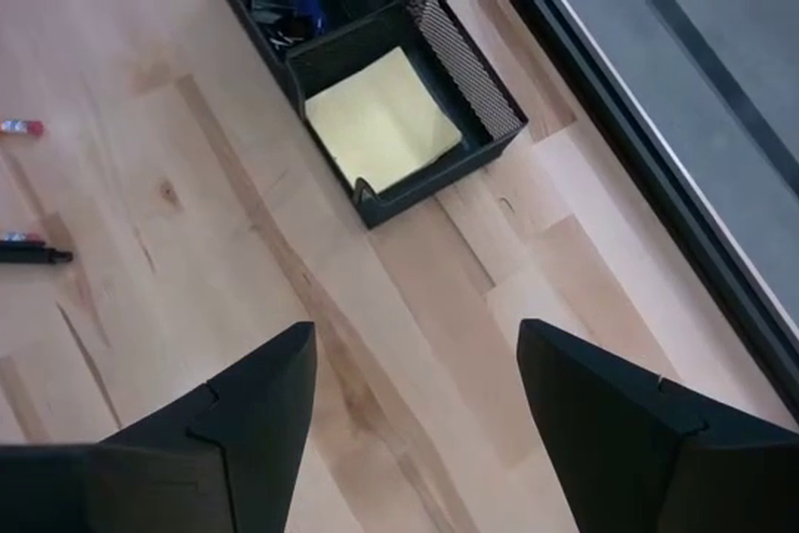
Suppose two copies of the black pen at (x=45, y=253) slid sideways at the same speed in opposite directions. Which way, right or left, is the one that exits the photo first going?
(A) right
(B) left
(B) left
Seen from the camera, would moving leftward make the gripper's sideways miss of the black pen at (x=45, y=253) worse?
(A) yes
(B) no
(B) no
